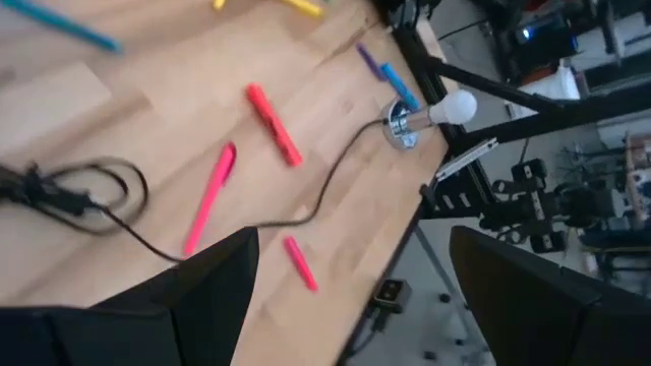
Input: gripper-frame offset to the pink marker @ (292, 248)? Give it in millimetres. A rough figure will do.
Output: The gripper should go 59 millimeters to the left, 173 millimeters down and 288 millimeters forward.
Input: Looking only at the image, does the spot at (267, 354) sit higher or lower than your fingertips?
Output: The spot at (267, 354) is lower in the image.
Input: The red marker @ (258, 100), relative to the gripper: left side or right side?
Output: left
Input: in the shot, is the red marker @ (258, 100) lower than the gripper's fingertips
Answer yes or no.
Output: No.
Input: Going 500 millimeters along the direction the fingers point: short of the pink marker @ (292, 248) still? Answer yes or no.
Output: No
